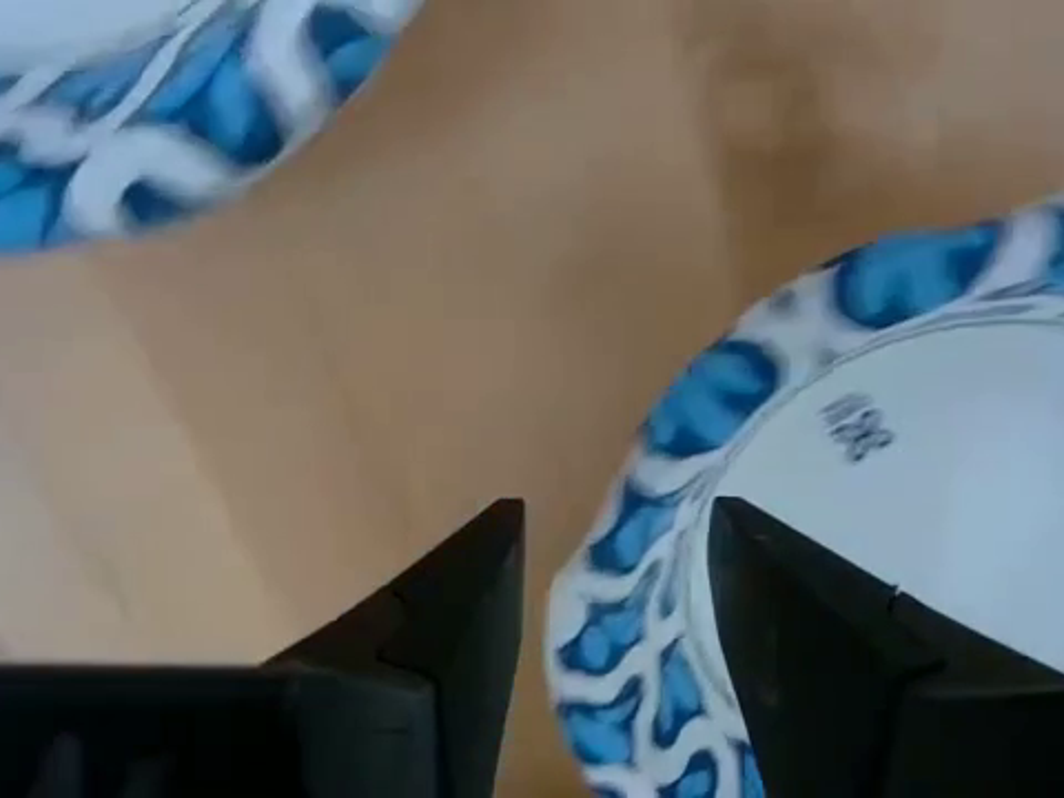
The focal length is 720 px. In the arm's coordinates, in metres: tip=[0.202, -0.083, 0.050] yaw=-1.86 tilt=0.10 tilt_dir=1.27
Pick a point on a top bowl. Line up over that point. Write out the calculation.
Top bowl: at (58, 120)
Spot straight below the gripper: (625, 473)
Offset right in the picture ≈ -0.089 m
Offset up in the picture ≈ 0.059 m
Picture right, in the arm's axes = (cos(yaw), sin(yaw)) = (cos(-1.86), sin(-1.86)) = (-0.285, -0.958)
Picture up, in the arm's axes = (-sin(yaw), cos(yaw)) = (0.958, -0.285)
Move = offset right × picture right + offset up × picture up = -0.089 × (-0.285, -0.958) + 0.059 × (0.958, -0.285) = (0.082, 0.068) m
Goal = tip + move = (0.202, -0.083) + (0.082, 0.068) = (0.284, -0.015) m
Length of the move = √(0.082² + 0.068²) = 0.107 m
Already lined up (within 0.02 m)? 0.107 ≥ 0.02, so no
